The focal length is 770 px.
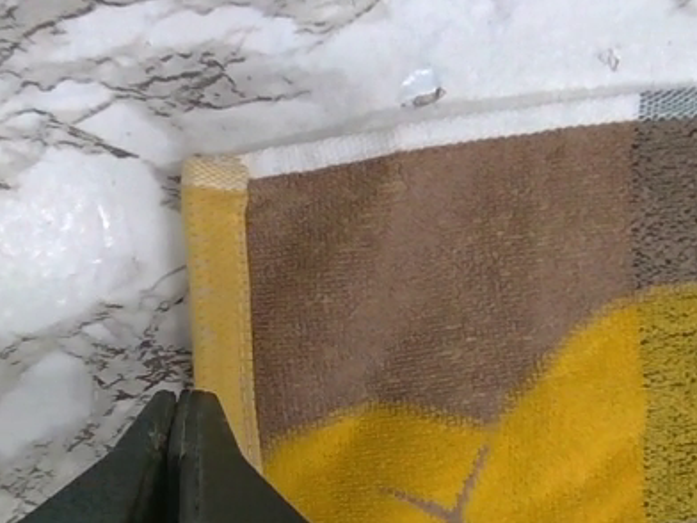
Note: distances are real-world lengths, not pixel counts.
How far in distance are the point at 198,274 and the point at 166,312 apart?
0.49 inches

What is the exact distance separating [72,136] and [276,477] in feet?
0.317

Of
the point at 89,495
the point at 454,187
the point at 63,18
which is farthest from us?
the point at 454,187

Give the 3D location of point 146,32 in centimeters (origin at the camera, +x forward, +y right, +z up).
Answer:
(17.7, -4.7, 5.3)

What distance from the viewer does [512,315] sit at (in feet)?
0.657

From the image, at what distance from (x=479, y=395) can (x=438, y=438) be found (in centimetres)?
1.5

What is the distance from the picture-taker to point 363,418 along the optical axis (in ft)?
0.633

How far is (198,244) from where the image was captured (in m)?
0.181

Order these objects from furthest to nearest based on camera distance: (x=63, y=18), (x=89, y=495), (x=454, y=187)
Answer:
(x=454, y=187)
(x=63, y=18)
(x=89, y=495)

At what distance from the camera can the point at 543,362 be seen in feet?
0.663

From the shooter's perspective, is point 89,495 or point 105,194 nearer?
point 89,495

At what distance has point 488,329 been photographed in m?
0.200

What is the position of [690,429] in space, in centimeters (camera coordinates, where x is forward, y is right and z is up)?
(21.7, 8.9, -4.5)

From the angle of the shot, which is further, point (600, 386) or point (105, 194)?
point (600, 386)

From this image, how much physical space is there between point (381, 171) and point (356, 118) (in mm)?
14

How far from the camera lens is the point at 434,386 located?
0.196 meters

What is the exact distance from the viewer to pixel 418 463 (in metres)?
0.195

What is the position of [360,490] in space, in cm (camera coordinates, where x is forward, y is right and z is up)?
(19.3, 0.3, -5.7)

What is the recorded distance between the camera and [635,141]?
0.207 m

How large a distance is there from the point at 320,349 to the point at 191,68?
0.242ft

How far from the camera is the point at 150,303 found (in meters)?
0.182

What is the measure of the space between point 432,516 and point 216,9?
0.135 metres

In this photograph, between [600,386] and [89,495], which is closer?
[89,495]
